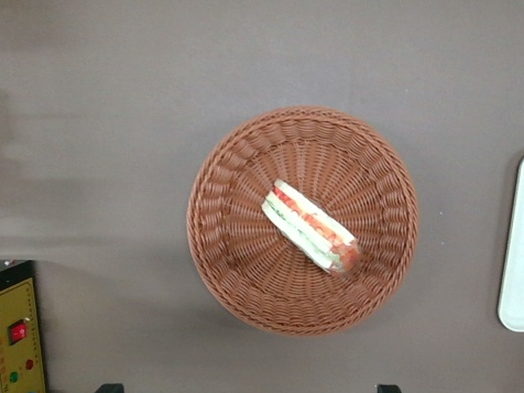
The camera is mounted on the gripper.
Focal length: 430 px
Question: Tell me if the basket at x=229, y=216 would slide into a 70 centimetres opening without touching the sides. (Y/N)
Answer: Y

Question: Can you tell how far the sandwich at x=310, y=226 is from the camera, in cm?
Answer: Maybe 50.1 centimetres.

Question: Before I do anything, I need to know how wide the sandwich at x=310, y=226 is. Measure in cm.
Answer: About 5.1 centimetres across.

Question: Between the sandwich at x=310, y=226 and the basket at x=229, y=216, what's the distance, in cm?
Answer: Estimated: 13.9 centimetres.

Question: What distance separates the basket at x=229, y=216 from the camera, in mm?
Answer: Roughly 589 millimetres.

